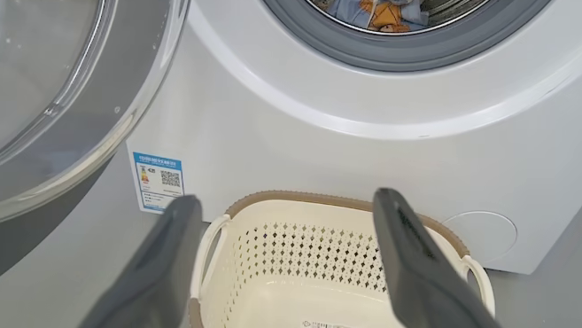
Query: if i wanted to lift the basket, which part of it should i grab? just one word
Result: handles
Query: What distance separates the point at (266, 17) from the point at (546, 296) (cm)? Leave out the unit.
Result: 53.3
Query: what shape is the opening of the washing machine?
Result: it's round.
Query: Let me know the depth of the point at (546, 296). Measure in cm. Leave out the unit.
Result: 61.0
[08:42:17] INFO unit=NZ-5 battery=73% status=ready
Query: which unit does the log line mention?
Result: unit NZ-5
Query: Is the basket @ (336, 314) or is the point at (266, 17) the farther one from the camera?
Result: basket @ (336, 314)
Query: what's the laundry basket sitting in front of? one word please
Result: washer
